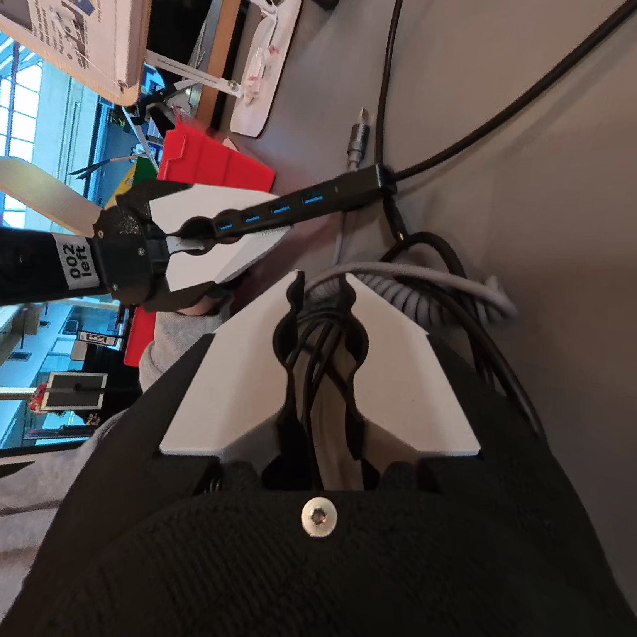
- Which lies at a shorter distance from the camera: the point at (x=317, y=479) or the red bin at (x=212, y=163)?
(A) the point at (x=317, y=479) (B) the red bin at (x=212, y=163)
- A
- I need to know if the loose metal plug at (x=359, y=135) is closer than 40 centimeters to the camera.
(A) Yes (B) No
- A
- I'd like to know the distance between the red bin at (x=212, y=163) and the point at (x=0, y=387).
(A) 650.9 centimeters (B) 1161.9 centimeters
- A
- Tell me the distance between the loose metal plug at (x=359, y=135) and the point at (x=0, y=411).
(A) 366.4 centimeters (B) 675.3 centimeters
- B
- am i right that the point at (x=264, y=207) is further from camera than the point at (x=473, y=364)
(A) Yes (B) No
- A
